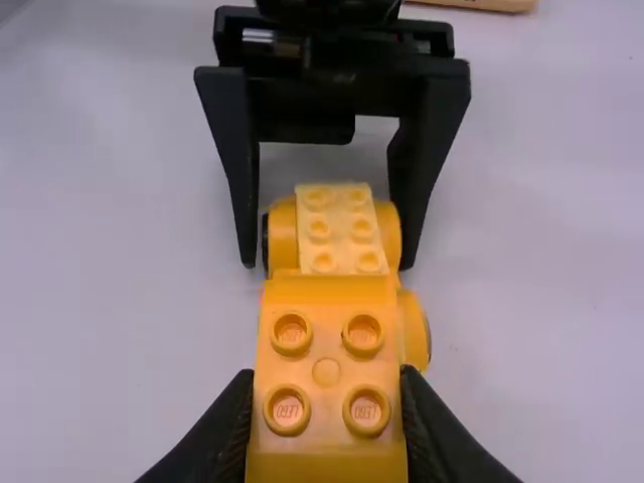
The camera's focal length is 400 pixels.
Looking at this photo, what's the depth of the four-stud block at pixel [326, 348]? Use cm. ~9 cm
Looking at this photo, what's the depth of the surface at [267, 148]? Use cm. ~24 cm
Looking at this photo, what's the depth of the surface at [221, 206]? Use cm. ~21 cm
